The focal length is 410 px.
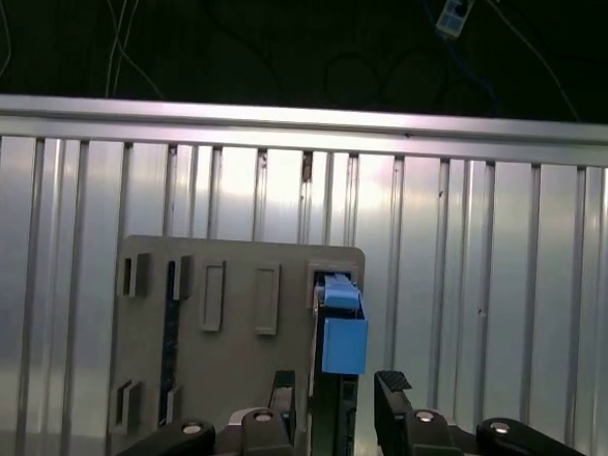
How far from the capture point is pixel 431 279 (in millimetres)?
353

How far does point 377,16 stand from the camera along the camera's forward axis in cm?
119.3

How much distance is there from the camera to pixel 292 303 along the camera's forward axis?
345 millimetres

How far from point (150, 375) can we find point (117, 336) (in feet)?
0.153

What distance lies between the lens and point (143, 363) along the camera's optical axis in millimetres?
351

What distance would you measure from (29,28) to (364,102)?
3.404 ft

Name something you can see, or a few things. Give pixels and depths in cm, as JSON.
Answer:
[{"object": "disk", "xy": [343, 343], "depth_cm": 19.5}]

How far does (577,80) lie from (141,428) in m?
1.387

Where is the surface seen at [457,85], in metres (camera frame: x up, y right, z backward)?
(0.413, 0.445, -1.180)

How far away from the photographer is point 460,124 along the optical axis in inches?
13.94

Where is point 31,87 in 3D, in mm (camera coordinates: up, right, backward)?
(423, -820, -1237)

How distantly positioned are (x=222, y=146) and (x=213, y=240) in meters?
0.084

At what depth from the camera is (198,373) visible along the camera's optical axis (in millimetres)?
348

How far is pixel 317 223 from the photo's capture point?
0.357 meters

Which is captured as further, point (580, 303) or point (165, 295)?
point (580, 303)

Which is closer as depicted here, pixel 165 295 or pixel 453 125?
pixel 165 295

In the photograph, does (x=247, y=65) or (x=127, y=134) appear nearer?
(x=127, y=134)

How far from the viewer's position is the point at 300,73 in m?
1.197
